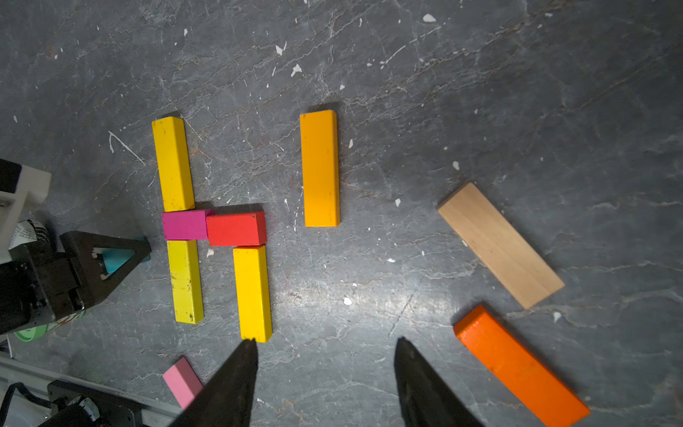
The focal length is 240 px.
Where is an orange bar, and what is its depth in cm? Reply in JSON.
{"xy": [532, 383], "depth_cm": 17.6}
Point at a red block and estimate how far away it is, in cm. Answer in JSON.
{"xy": [236, 228], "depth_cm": 23.3}
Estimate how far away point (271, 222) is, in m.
0.238
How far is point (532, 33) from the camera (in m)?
0.164
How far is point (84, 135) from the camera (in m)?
0.308
